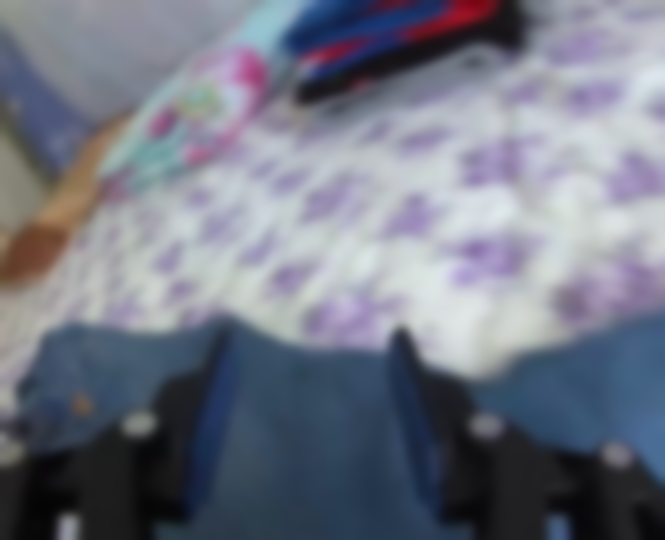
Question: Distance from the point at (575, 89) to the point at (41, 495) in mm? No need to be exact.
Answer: About 391 mm, straight-line.

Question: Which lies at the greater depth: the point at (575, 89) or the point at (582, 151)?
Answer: Probably the point at (575, 89).

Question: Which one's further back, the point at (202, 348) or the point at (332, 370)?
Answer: The point at (202, 348) lies farther out.

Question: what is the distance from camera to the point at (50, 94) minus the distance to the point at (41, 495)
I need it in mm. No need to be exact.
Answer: 1256 mm behind.

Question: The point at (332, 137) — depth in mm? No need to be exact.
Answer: It's about 497 mm away.

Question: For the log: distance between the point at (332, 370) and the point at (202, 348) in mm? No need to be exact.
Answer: Approximately 124 mm.

